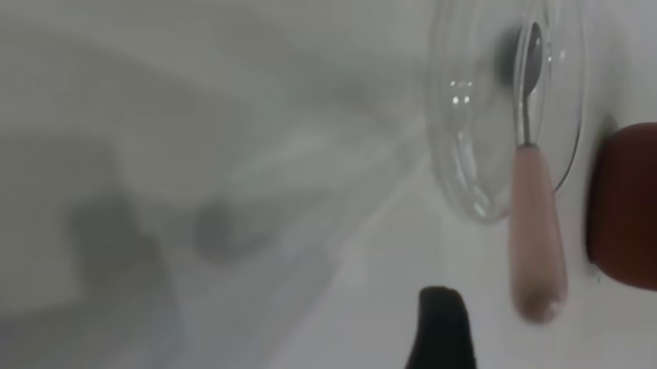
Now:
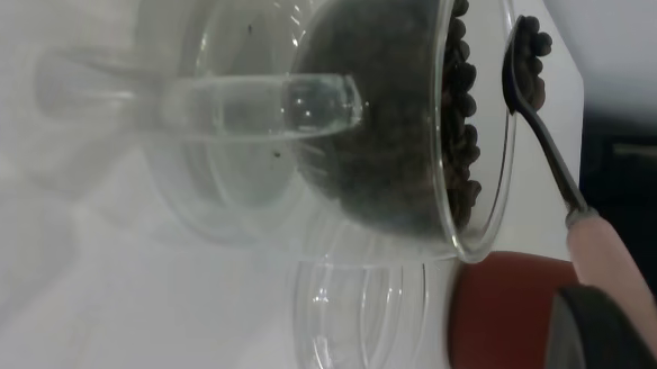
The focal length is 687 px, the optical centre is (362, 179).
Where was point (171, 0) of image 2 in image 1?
out of view
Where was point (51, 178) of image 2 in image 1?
out of view
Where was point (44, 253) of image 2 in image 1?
out of view
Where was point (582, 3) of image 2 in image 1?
out of view
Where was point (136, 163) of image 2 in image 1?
out of view
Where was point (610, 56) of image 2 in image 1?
out of view
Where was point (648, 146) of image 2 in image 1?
out of view
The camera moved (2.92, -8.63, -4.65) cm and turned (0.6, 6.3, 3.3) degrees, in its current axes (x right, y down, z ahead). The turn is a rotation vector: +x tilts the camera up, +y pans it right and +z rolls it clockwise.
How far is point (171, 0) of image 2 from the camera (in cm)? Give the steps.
In image 1: out of view, so can't triangulate
Depth ~ 19.3 cm
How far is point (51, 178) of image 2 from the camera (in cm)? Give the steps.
In image 1: out of view, so can't triangulate
Depth ~ 16.1 cm
